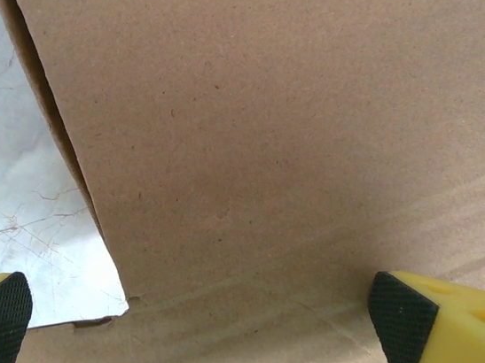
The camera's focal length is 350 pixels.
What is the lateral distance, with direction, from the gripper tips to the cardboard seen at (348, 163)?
right by 4.1 centimeters
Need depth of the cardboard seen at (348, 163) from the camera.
approx. 9.6 centimeters
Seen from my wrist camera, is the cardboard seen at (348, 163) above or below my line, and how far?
up by 2.9 centimeters
